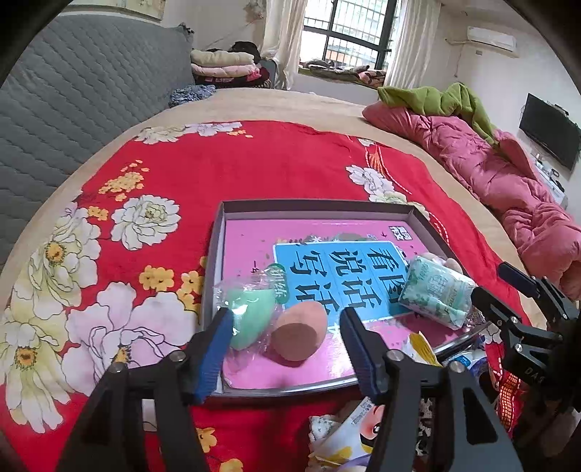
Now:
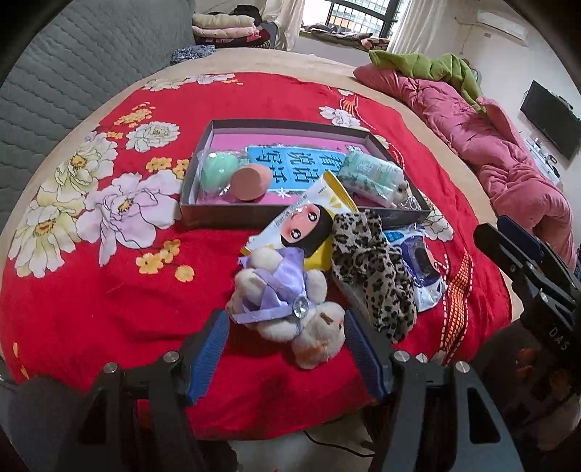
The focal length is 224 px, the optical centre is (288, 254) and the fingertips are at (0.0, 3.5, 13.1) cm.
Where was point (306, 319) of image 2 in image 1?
out of view
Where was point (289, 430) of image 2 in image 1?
out of view
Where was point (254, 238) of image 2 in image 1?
[324, 437]
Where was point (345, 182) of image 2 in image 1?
[412, 306]
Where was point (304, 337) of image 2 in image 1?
out of view
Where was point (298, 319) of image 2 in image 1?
out of view
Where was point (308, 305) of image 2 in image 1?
out of view
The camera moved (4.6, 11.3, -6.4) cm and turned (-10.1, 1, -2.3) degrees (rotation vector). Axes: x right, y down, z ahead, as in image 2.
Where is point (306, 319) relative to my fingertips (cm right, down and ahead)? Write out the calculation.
In image 1: out of view, so can't triangulate
Estimated depth ≈ 16.0 cm
Right of the camera ≈ 1.4 cm
Down from the camera ≈ 4.8 cm
Offset = (right, down, depth) - fingertips = (1.4, 4.8, 16.0) - (0.0, 3.5, 13.1) = (1.4, 1.3, 2.9) cm
Is that point where the fingertips would close? no
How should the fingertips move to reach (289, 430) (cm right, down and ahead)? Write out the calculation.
In image 1: out of view, so can't triangulate
Estimated depth ≈ 15.6 cm
Right of the camera ≈ 0.2 cm
Down from the camera ≈ 16.0 cm
Offset = (right, down, depth) - fingertips = (0.2, 16.0, 15.6) - (0.0, 3.5, 13.1) = (0.2, 12.5, 2.5) cm
Is that point where the fingertips would close? no
